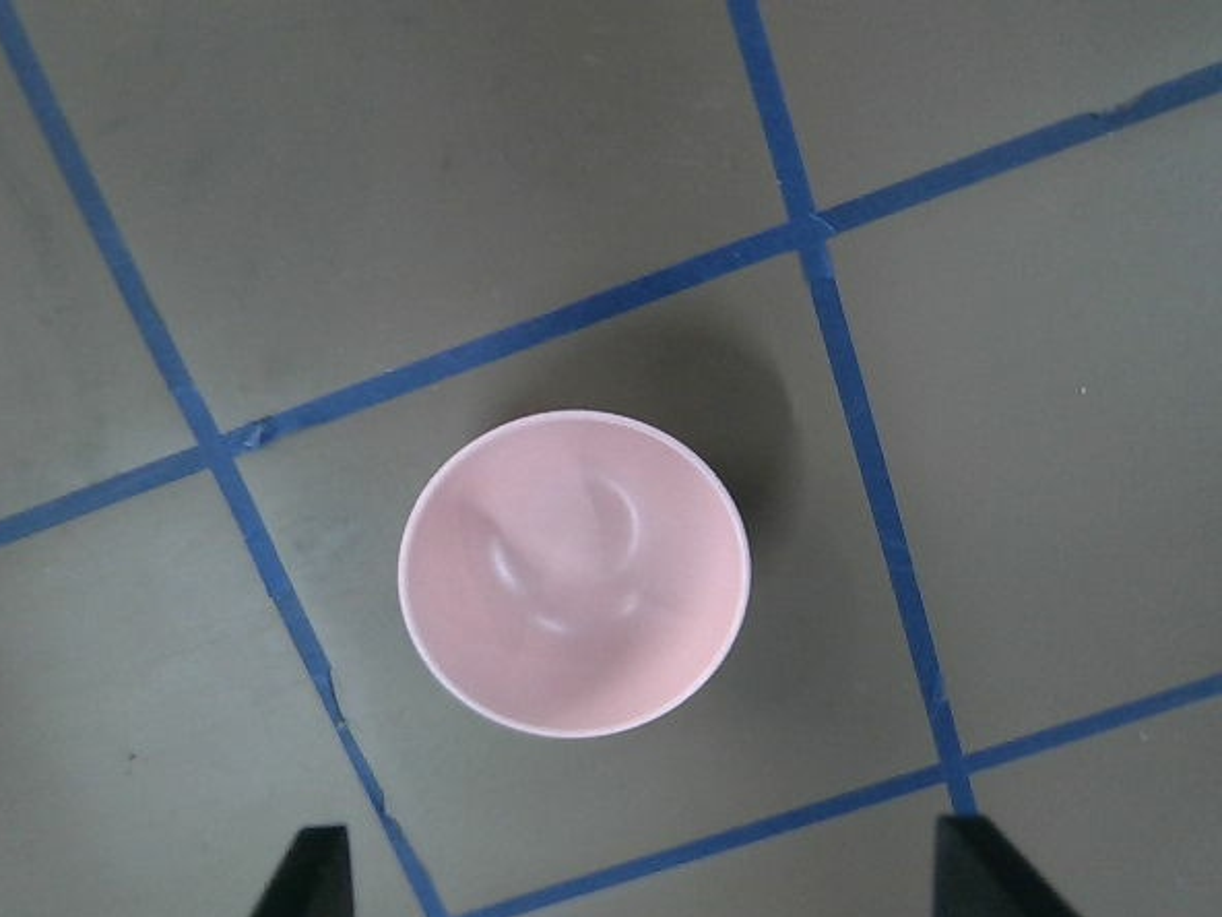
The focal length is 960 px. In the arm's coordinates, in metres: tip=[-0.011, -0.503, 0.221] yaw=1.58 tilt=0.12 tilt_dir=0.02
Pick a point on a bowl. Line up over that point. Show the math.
Bowl: at (572, 573)
Spot straight below the gripper: (599, 522)
Error right in the image ≈ -0.011 m
Error up in the image ≈ -0.022 m
Image right, in the arm's axes = (cos(yaw), sin(yaw)) = (cos(1.58), sin(1.58)) = (-0.009, 1.000)
Image up, in the arm's axes = (-sin(yaw), cos(yaw)) = (-1.000, -0.009)
Move = error right × image right + error up × image up = -0.011 × (-0.009, 1.000) + (-0.022) × (-1.000, -0.009) = (0.022, -0.011) m
Target = tip + move = (-0.011, -0.503) + (0.022, -0.011) = (0.011, -0.514) m
Length of the move = √(0.022² + (-0.011)²) = 0.025 m
Lined up already (within 0.02 m)? 0.025 ≥ 0.02, so no
